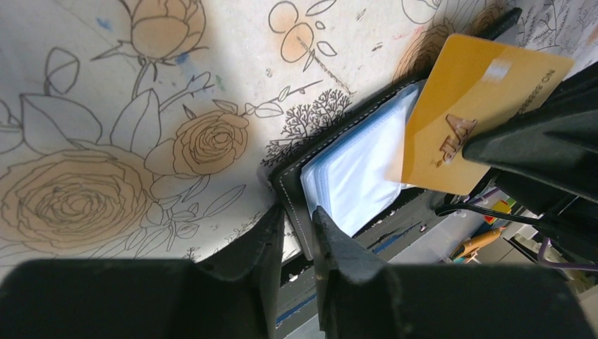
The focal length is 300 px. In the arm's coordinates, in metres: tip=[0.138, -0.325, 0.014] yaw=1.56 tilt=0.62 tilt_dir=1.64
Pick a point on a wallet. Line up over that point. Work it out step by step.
Wallet: at (285, 176)
Where the gripper would land: (296, 210)
Gap right in the picture: about -0.004 m
Gap up in the picture: about 0.027 m
Picture right, in the arm's axes = (cos(yaw), sin(yaw)) = (cos(1.56), sin(1.56)) = (0.011, 1.000)
Picture up, in the arm's axes = (-sin(yaw), cos(yaw)) = (-1.000, 0.011)
Move = gap right * picture right + gap up * picture up = -0.004 * (0.011, 1.000) + 0.027 * (-1.000, 0.011) = (-0.027, -0.004) m
New position = tip + move = (0.138, -0.325) + (-0.027, -0.004) = (0.111, -0.329) m
Distance to move = sqrt((-0.027)^2 + (-0.004)^2) = 0.027 m
Lined up already (within 0.02 m)? 0.027 >= 0.02, so no
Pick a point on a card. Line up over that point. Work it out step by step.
Card: at (493, 80)
Where the gripper would land: (296, 210)
Gap right in the picture: about 0.090 m
Gap up in the picture: about 0.052 m
Picture right, in the arm's axes = (cos(yaw), sin(yaw)) = (cos(1.56), sin(1.56)) = (0.011, 1.000)
Picture up, in the arm's axes = (-sin(yaw), cos(yaw)) = (-1.000, 0.011)
Move = gap right * picture right + gap up * picture up = 0.090 * (0.011, 1.000) + 0.052 * (-1.000, 0.011) = (-0.051, 0.091) m
New position = tip + move = (0.138, -0.325) + (-0.051, 0.091) = (0.087, -0.234) m
Distance to move = sqrt((-0.051)^2 + 0.091^2) = 0.104 m
Lined up already (within 0.02 m)? 0.104 >= 0.02, so no
